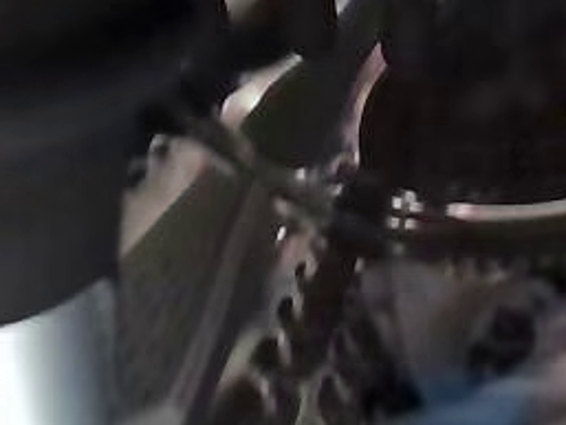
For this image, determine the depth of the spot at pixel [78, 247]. Approximately 0.07 meters.
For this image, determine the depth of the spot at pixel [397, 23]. Approximately 0.17 meters.
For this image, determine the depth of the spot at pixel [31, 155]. Approximately 0.06 meters.
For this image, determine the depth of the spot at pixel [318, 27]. Approximately 0.16 meters.
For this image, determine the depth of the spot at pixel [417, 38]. Approximately 0.18 meters.
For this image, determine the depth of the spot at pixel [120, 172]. Approximately 0.07 meters.
